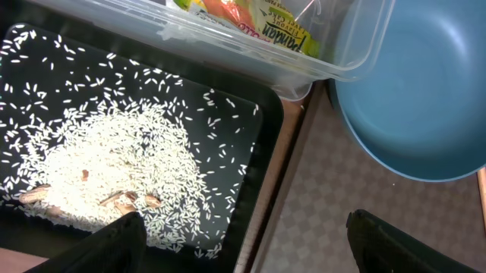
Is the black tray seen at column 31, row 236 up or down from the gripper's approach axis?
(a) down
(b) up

a

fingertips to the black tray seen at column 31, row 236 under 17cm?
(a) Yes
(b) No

b

